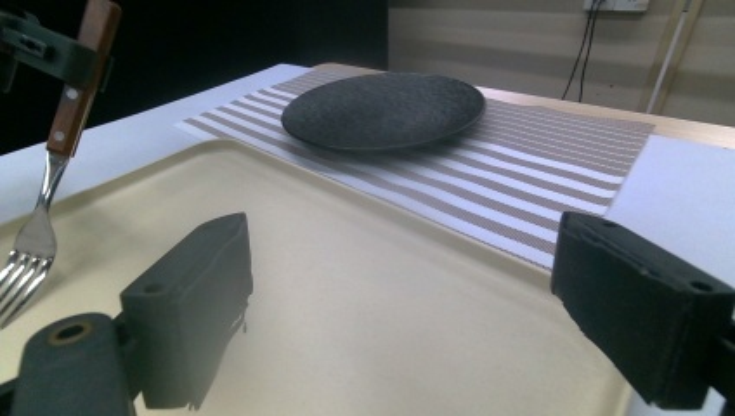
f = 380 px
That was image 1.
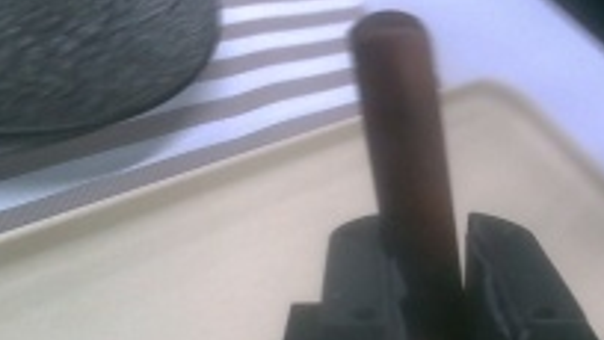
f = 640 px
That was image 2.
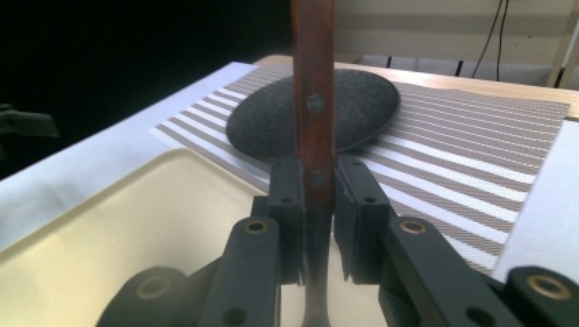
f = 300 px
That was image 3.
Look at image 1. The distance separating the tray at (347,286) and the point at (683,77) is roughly 1.45 metres.
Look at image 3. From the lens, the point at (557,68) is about 1.12 metres away.
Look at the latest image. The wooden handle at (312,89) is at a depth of 0.09 metres.
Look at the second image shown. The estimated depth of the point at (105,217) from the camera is 0.22 metres.
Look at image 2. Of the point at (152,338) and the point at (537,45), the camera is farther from the point at (537,45).
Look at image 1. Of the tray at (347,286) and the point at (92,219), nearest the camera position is the tray at (347,286).
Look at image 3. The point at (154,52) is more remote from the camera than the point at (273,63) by 0.21 metres.
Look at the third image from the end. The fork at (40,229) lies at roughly 0.25 metres from the camera.
